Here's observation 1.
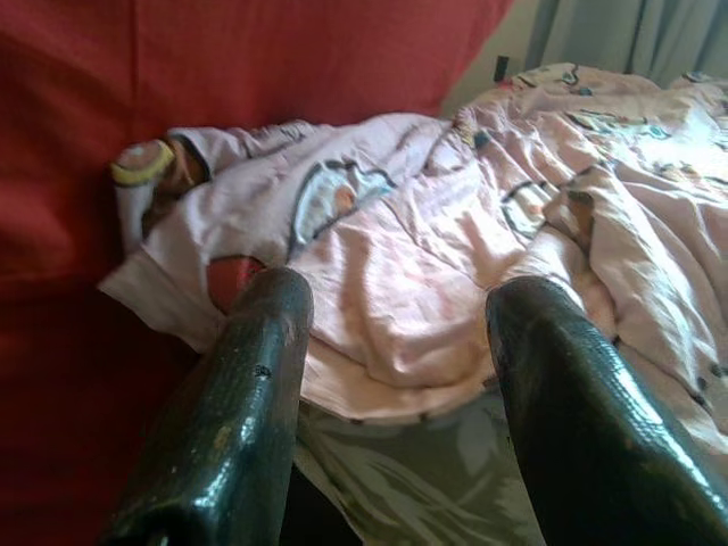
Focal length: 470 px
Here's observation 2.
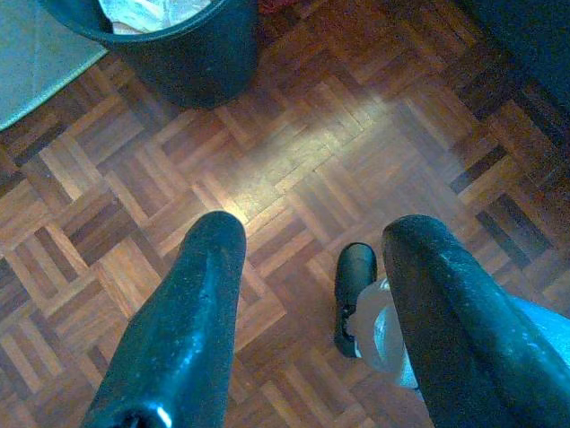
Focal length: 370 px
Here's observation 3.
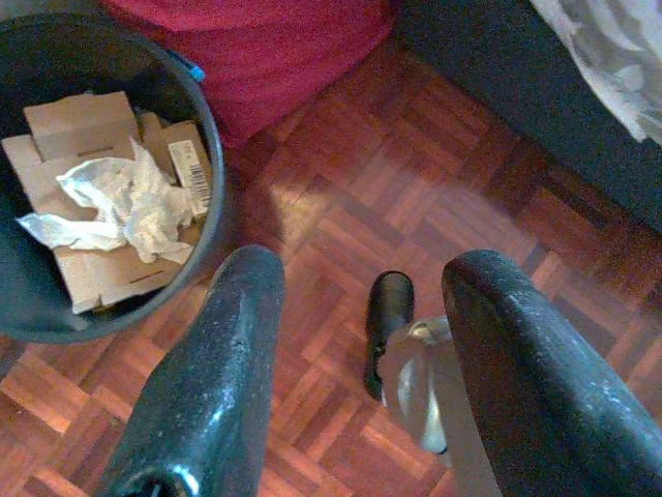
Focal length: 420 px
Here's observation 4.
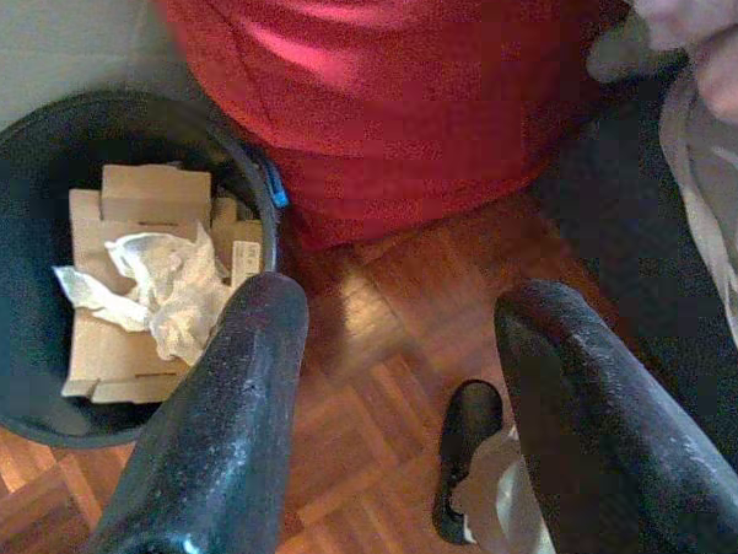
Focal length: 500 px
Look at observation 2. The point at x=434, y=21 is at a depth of 69 cm.
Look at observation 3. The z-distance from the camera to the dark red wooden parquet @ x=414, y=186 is 67 cm.
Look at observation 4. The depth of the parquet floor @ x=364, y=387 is 65 cm.
